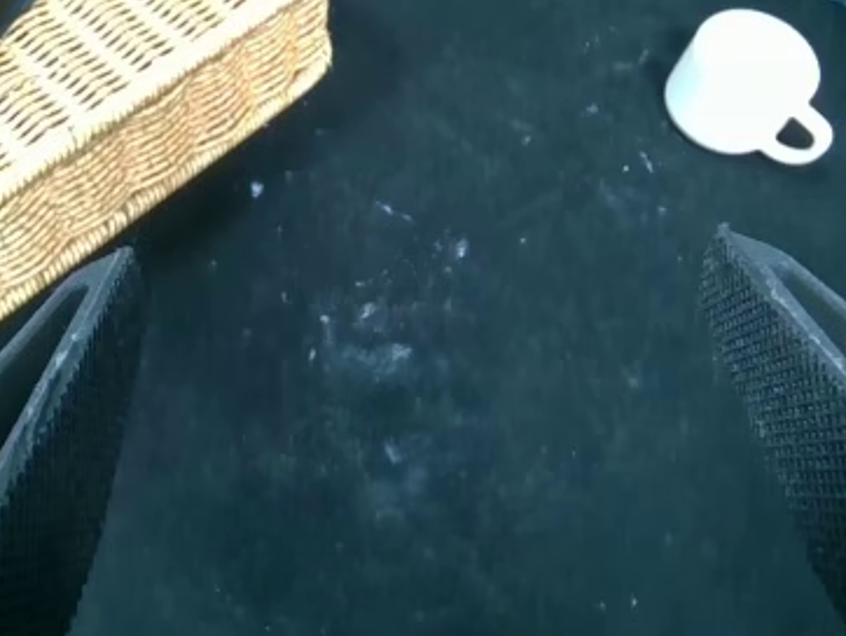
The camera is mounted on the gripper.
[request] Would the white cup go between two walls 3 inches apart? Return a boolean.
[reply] True
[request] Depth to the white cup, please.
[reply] 13 inches.
